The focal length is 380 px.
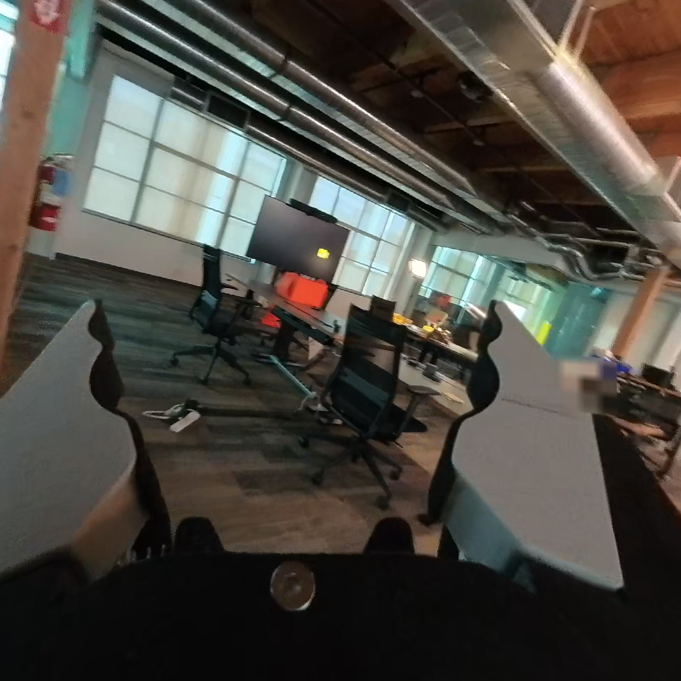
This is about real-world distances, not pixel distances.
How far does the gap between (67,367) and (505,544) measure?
9.8 cm

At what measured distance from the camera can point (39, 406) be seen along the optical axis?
0.076m

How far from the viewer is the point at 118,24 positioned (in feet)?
10.875

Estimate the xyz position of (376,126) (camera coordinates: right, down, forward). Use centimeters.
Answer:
(39.5, -251.1, 440.1)

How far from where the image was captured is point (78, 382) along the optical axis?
0.083 meters

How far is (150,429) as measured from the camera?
2040 millimetres

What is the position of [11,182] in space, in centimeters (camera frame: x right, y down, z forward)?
(-147.3, -70.8, 150.6)

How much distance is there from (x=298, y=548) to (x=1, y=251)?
6.191 ft

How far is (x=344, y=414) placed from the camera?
2.262m

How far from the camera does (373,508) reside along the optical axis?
2.162 meters

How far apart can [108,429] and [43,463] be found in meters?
0.012

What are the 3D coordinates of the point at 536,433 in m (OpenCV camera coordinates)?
(0.038, 0.018, 0.082)

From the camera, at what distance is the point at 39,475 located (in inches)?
2.51

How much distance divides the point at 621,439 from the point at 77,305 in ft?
14.419

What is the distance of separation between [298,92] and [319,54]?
0.769m

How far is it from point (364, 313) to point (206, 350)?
65.73 inches

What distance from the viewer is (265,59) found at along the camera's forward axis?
11.369ft

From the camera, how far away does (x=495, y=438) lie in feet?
0.263
